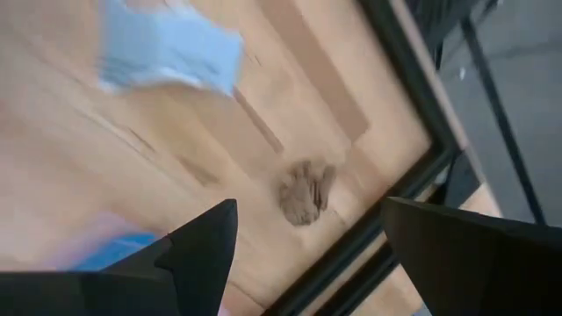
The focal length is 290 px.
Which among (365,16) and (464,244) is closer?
(464,244)

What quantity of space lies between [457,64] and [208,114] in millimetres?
1416

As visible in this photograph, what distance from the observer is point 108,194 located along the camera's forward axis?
9.03 inches

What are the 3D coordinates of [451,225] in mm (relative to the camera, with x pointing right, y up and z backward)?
(44, -17, -74)

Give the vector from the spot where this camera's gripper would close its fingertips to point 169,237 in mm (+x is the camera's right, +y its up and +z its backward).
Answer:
(-41, -2, 33)

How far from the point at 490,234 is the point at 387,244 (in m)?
0.282

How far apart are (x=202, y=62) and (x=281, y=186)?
0.132 meters

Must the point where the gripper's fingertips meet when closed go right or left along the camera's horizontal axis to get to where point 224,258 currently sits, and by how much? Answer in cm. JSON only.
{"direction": "left", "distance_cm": 2.9}

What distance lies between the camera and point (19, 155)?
0.205 meters

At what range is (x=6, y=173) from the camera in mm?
204

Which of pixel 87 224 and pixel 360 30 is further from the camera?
pixel 360 30

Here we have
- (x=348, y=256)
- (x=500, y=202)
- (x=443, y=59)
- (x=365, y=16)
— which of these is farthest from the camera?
(x=500, y=202)

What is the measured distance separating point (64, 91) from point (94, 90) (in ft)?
0.062

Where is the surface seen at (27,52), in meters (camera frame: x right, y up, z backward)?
(-0.174, 0.074, -0.193)

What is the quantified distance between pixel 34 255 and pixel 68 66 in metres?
0.150

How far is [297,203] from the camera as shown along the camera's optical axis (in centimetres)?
28.1

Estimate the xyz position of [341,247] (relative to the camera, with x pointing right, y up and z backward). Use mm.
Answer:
(65, -95, -311)

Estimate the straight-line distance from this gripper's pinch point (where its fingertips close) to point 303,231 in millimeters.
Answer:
198

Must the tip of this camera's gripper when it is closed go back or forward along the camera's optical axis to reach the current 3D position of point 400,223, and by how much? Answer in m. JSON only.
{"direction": "back", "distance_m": 0.020}

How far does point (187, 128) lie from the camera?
238mm

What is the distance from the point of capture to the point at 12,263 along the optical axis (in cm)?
21.8

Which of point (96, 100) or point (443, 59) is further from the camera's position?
point (443, 59)

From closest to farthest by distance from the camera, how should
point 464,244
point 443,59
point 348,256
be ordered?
point 464,244, point 348,256, point 443,59

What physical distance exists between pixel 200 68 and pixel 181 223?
0.135 m

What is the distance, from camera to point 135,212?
0.786 feet

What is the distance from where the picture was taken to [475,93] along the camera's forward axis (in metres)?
1.360

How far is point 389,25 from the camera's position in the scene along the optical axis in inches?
10.35
